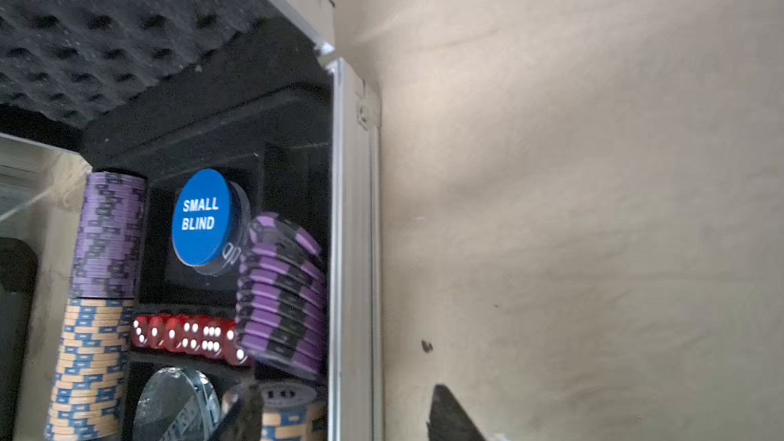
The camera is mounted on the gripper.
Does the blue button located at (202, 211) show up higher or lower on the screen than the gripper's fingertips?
Higher
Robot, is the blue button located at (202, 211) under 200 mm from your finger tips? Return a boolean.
True
